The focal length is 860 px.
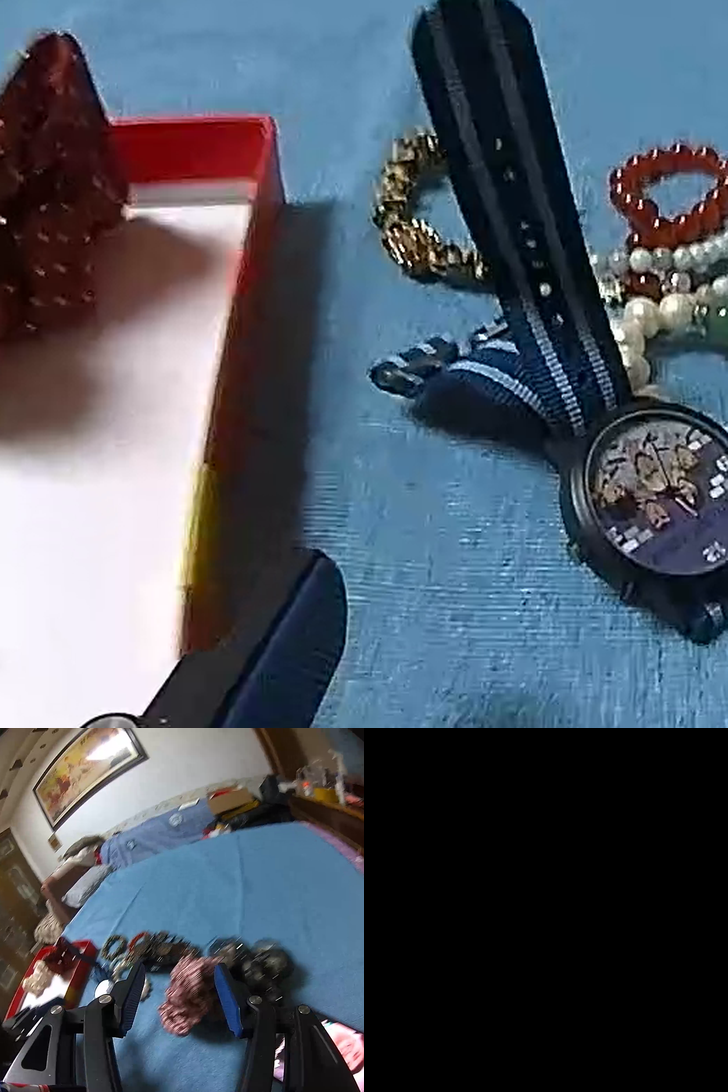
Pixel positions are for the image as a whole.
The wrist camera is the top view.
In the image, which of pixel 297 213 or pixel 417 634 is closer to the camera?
pixel 417 634

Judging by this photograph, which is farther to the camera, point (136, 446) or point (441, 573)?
point (136, 446)

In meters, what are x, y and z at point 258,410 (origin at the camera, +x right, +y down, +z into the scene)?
(-0.025, 0.011, 0.202)

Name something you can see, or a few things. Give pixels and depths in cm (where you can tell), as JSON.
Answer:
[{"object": "red tray", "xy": [232, 295], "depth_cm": 19.4}, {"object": "gold bracelet", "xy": [419, 227]}, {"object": "blue-strap watch", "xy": [627, 476], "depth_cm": 15.6}, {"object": "red bead bracelet", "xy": [675, 185]}]

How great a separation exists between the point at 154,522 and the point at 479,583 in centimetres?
7.0

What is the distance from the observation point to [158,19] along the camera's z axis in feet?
1.145

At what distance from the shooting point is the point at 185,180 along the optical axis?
0.815 ft

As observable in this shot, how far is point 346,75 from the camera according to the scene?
0.972 ft

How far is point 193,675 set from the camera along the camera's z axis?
88mm

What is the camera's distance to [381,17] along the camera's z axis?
1.065 feet

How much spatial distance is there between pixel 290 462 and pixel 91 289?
0.075 m

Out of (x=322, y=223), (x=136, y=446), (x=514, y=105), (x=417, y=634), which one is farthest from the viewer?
(x=322, y=223)

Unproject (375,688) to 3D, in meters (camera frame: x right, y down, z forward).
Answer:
(0.000, 0.061, 0.154)

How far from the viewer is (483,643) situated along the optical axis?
157 mm

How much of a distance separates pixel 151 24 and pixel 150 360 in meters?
0.204

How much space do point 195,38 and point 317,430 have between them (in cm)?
20.8

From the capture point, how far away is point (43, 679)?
15.8cm

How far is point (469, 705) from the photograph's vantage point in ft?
0.489
